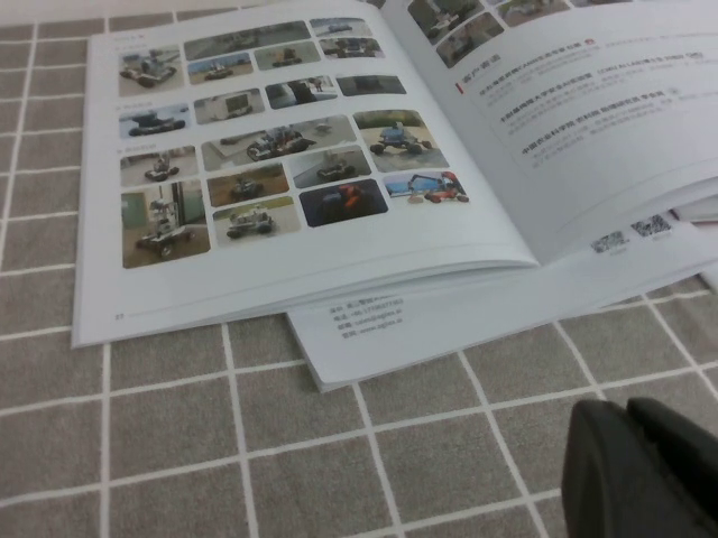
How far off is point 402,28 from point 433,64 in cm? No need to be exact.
5
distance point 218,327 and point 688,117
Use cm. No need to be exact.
26
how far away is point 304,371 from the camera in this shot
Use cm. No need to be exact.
29
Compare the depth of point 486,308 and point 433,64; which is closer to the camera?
point 486,308
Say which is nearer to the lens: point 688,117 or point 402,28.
point 688,117
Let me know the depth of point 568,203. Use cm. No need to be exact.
34
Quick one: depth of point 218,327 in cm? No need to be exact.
31
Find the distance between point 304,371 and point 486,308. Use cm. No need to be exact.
9
